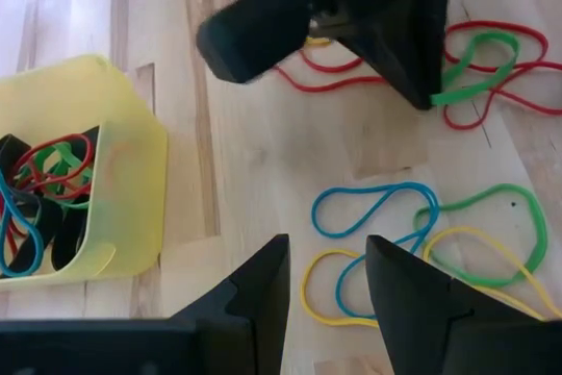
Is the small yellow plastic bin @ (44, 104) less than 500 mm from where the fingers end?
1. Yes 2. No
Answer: 1.
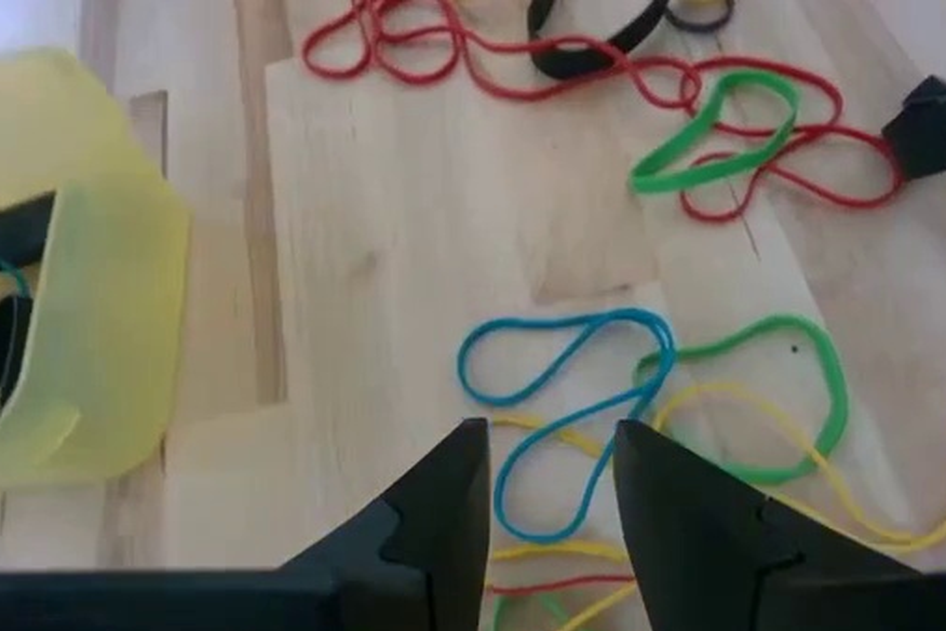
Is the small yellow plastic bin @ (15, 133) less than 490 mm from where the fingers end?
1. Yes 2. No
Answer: 1.
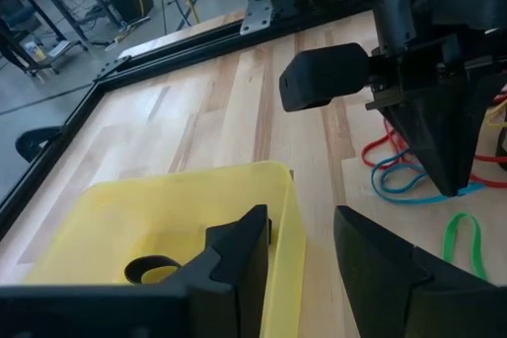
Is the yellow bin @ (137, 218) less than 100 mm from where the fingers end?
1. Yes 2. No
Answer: 2.
